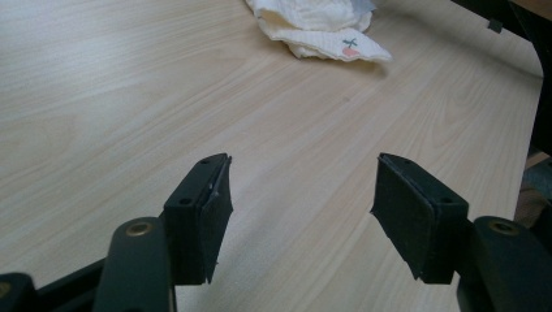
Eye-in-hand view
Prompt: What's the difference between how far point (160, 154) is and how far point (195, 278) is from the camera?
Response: 10.1 cm, approximately.

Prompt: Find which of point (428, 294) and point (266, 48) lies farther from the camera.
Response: Point (266, 48), by depth.

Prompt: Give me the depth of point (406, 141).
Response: Looks like 23.0 cm.

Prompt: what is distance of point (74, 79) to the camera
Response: The camera is 18.9 cm from point (74, 79).

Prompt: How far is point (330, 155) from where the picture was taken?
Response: I'd say 20.2 cm.

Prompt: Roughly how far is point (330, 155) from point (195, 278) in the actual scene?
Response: Close to 14.7 cm.

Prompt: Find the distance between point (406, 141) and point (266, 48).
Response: 14.9 cm

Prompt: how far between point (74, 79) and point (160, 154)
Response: 8.5 cm

